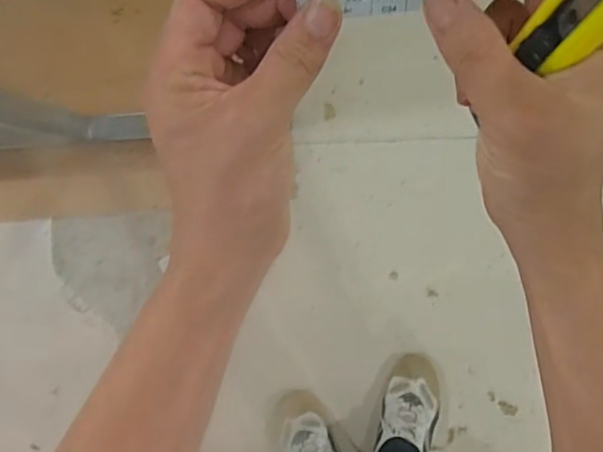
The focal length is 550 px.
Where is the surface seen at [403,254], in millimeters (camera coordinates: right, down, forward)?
(196, 54, 1054)

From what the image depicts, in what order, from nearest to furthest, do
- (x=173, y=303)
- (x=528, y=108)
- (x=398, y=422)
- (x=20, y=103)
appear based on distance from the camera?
1. (x=528, y=108)
2. (x=173, y=303)
3. (x=20, y=103)
4. (x=398, y=422)

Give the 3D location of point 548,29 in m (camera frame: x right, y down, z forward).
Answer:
(0.099, -0.079, 0.214)

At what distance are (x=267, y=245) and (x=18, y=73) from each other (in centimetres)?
110.6

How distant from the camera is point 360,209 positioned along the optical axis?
105.4cm

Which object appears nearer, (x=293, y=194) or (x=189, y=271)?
(x=189, y=271)

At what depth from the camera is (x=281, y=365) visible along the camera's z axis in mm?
1107

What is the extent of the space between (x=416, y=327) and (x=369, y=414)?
0.625 feet

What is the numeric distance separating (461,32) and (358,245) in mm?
855

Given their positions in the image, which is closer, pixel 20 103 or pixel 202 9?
pixel 202 9

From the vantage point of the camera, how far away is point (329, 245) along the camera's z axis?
42.25 inches

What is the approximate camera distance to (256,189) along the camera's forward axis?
236mm

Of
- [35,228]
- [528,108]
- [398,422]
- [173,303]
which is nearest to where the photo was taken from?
[528,108]

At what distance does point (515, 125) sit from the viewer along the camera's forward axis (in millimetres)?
220

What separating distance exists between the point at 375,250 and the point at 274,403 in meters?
0.346

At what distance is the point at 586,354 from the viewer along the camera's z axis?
25.1 cm

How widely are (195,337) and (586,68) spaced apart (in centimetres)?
19.6

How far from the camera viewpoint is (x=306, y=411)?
3.431 feet

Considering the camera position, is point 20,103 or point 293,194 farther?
point 293,194

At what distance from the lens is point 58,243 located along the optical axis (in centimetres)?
111.6

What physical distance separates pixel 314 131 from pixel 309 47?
2.680 ft

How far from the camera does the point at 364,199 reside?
3.444 ft

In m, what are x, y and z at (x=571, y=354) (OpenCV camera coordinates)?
(0.125, 0.060, 0.255)
